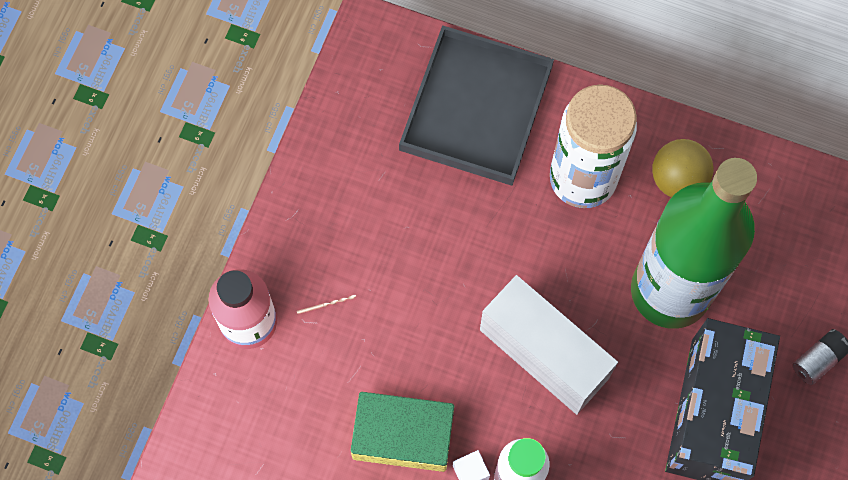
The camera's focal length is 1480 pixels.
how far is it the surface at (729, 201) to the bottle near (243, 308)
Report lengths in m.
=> 0.43 m
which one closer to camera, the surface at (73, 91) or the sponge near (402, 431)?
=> the sponge near (402, 431)
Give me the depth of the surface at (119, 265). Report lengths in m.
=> 2.27 m
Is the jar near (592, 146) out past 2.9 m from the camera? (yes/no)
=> no
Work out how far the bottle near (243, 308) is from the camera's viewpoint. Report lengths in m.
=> 1.28 m
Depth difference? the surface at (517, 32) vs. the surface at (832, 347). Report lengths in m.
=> 0.32 m
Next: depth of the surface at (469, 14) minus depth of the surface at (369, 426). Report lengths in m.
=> 0.36 m
